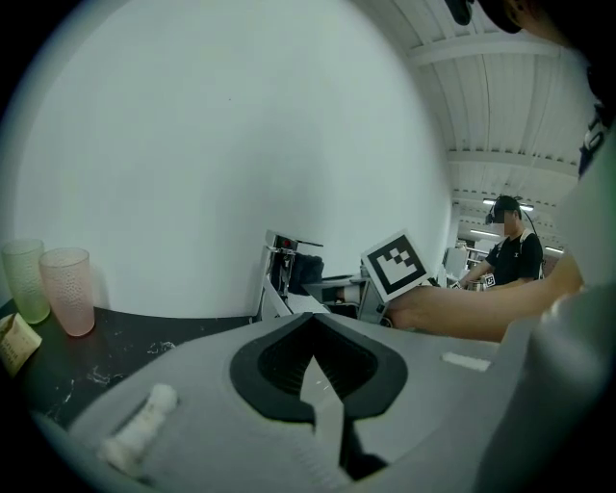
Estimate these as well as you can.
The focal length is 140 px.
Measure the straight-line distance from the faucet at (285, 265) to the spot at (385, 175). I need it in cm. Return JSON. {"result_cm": 49.5}
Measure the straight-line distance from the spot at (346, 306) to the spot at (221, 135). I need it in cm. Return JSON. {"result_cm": 34.1}
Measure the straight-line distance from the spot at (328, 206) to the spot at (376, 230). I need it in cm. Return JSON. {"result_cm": 24.9}
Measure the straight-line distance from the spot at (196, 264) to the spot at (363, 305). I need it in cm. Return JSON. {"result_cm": 25.4}
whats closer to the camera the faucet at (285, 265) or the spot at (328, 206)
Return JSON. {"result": "faucet at (285, 265)"}
